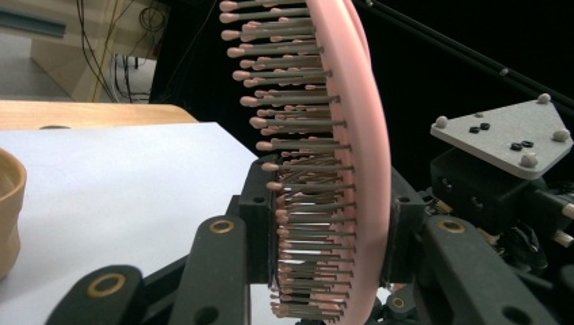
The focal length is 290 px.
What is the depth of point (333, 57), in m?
0.071
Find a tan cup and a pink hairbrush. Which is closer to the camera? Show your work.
Tan cup: pixel (7, 209), depth ≈ 16.3 cm
Pink hairbrush: pixel (339, 163), depth ≈ 8.5 cm
Depths: 8.5 < 16.3
Answer: pink hairbrush
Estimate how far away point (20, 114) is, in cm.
36.0
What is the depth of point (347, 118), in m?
0.073
